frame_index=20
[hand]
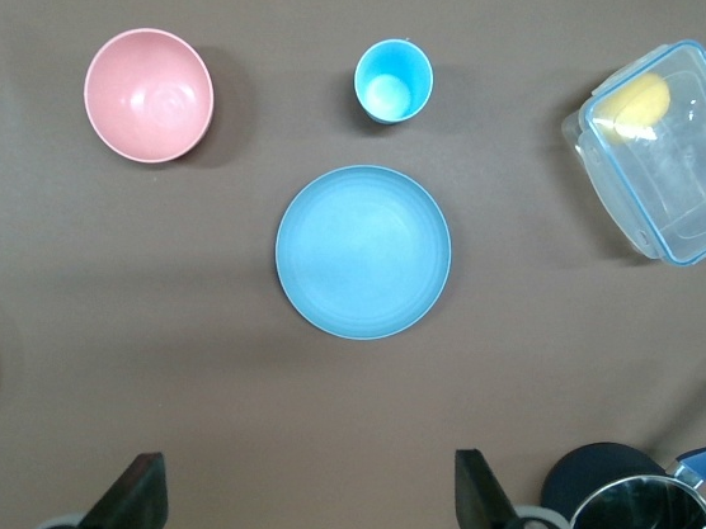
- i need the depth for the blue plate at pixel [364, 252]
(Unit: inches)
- 22.9 inches
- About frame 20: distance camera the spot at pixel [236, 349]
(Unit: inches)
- 23.4 inches
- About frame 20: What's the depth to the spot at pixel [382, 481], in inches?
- 24.2 inches
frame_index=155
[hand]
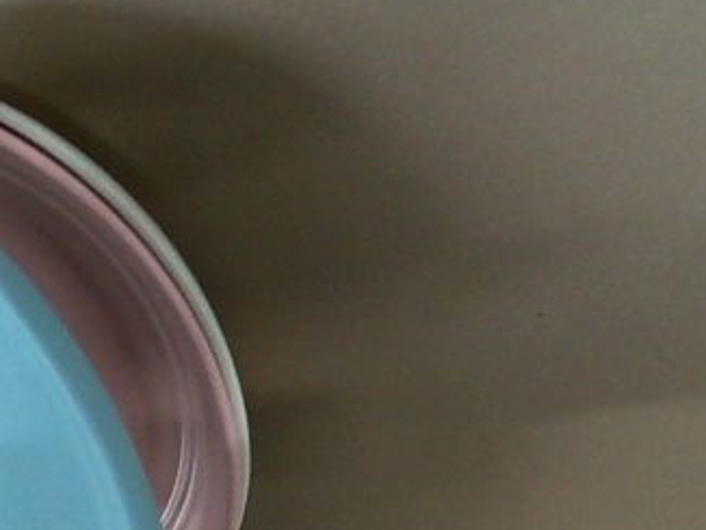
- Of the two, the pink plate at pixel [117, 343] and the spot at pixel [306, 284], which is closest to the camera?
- the pink plate at pixel [117, 343]
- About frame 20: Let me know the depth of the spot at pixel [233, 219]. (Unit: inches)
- 22.7 inches
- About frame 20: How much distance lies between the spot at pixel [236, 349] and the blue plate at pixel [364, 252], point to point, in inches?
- 7.7 inches
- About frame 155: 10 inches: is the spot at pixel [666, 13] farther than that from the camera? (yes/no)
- no
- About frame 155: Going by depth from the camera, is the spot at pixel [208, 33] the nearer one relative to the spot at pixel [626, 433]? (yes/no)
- yes
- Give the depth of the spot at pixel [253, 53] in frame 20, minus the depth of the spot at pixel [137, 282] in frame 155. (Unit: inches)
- 15.4 inches
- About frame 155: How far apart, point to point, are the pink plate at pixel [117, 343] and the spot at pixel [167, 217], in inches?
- 1.6 inches
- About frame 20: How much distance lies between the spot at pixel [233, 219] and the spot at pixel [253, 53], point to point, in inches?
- 7.4 inches
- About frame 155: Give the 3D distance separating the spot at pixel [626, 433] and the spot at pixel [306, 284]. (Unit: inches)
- 3.6 inches
